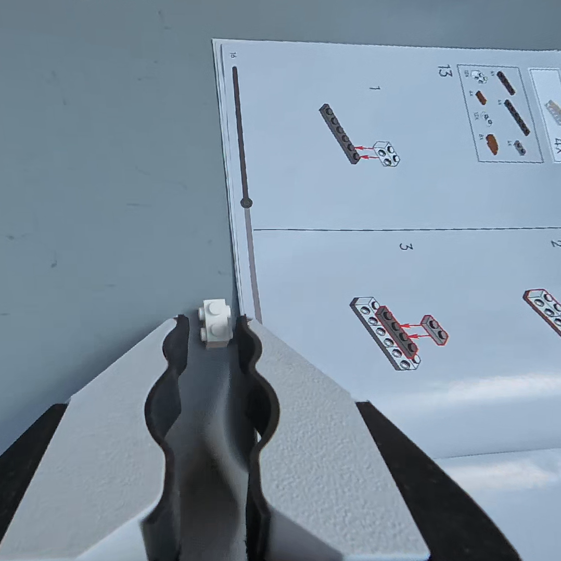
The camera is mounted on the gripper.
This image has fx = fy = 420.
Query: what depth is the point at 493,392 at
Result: 0.168 m
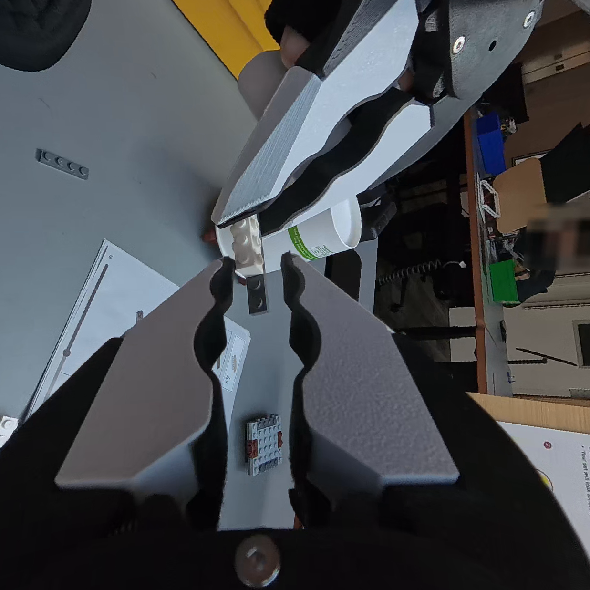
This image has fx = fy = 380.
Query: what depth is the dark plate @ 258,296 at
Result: 0.158 m
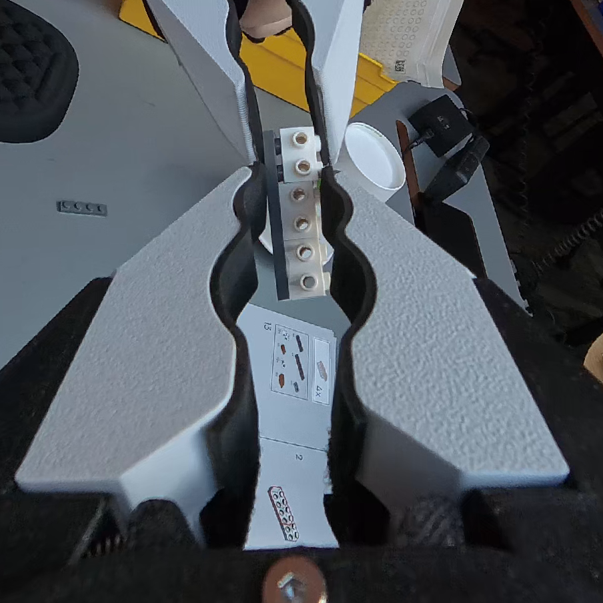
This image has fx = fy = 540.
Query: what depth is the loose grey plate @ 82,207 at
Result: 0.376 m
